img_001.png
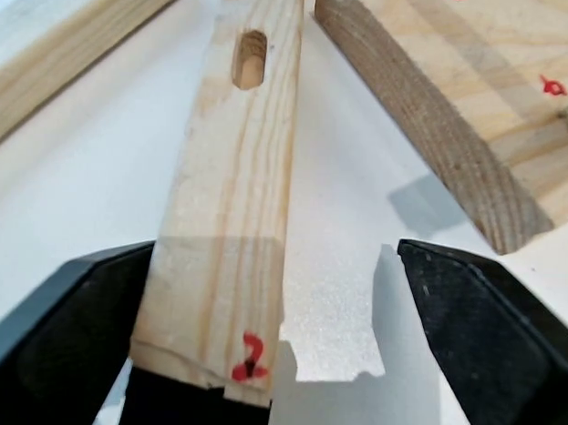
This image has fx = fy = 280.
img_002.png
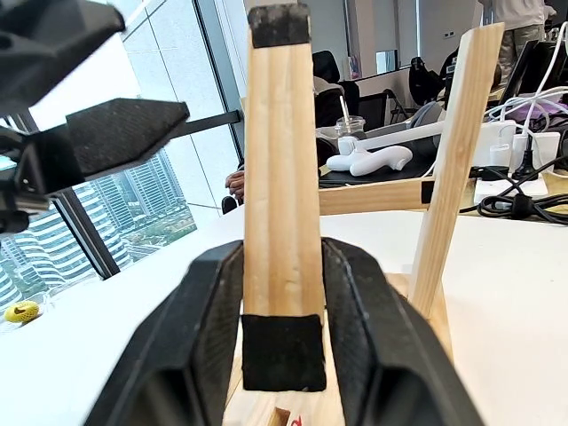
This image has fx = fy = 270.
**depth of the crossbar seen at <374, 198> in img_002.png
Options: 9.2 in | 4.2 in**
9.2 in

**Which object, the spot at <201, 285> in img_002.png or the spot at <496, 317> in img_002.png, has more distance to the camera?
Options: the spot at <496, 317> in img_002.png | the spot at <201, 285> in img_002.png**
the spot at <496, 317> in img_002.png

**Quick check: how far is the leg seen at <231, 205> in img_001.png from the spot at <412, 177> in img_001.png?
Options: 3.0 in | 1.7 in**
3.0 in

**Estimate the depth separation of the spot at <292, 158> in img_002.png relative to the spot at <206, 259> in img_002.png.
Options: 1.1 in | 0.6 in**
1.1 in

